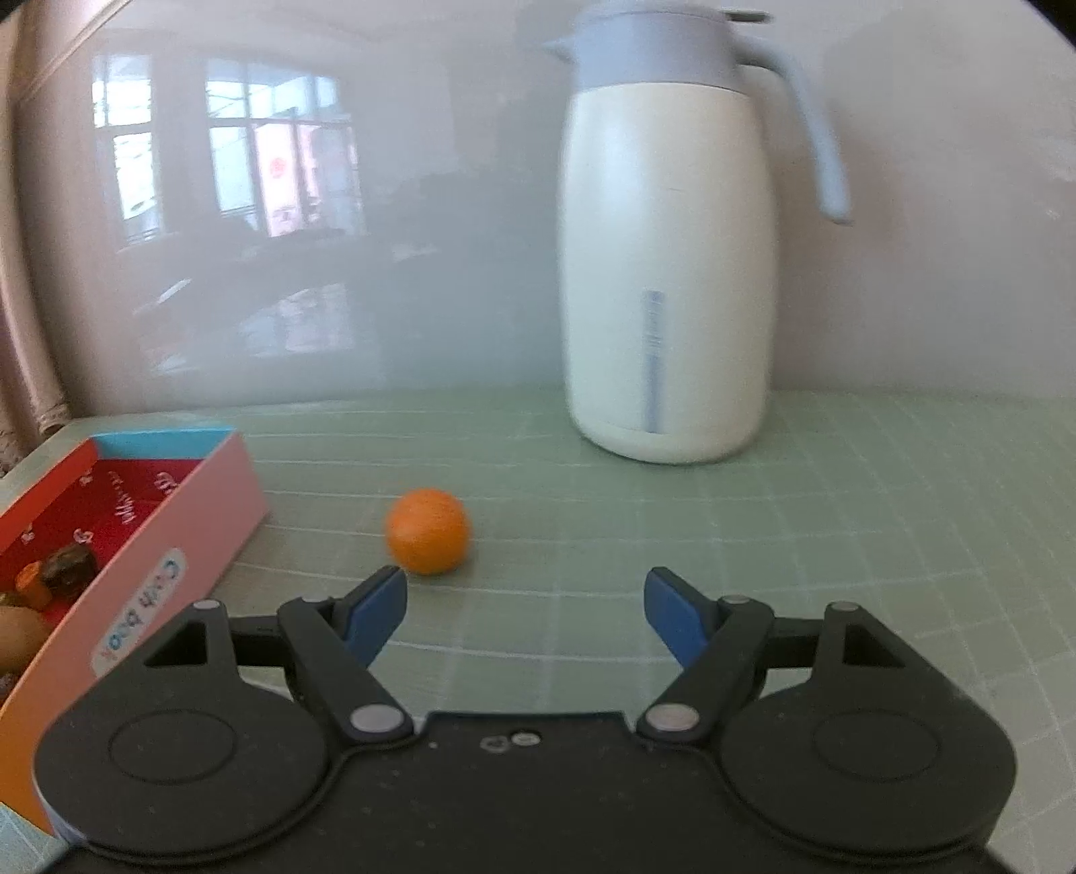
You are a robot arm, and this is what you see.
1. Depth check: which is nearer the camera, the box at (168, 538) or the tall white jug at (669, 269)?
box
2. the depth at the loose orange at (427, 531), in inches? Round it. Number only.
8
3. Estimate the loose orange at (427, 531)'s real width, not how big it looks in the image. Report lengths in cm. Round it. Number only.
4
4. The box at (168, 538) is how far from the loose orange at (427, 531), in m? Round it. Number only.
0.13
